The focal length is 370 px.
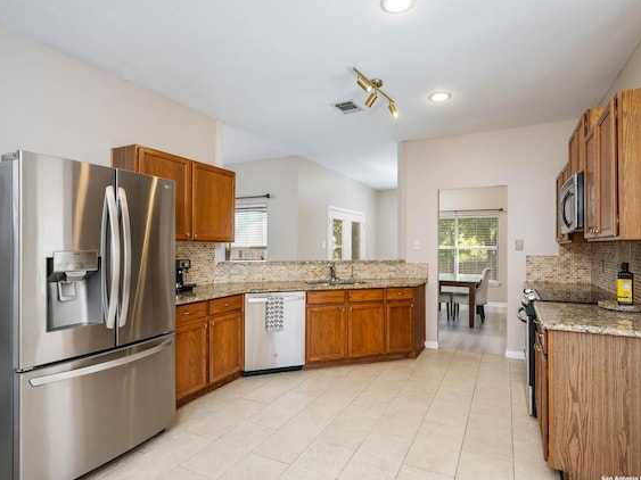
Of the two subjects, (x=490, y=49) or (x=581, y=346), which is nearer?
(x=581, y=346)

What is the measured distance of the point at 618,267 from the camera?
2811 millimetres

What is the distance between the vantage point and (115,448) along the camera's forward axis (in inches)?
82.3

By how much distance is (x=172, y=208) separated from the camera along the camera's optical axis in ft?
8.20

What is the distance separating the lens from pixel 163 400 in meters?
2.41

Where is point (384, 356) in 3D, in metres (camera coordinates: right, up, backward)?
(0.69, -1.26, -3.91)

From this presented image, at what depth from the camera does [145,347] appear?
2.26 meters

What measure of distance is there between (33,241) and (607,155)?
2847mm

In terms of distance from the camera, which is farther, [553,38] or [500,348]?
[500,348]

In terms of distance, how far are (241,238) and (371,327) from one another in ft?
9.34

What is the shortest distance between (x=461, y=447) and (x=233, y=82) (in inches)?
124

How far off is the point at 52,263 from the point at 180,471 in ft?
4.28

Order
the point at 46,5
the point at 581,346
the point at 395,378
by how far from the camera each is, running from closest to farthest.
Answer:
the point at 581,346 → the point at 46,5 → the point at 395,378

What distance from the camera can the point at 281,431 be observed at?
2471mm

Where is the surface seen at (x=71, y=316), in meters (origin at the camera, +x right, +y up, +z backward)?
(-1.29, -0.40, -1.95)

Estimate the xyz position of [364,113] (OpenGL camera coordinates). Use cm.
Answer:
(45, 129, -369)

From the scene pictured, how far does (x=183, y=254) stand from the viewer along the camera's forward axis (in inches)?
138

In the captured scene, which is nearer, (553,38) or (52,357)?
(52,357)

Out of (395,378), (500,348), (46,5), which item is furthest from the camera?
(500,348)

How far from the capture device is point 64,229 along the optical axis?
1.88 m

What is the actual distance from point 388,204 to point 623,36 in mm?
6521

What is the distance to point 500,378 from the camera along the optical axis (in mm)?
3397

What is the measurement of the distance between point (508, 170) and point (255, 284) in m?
3.09
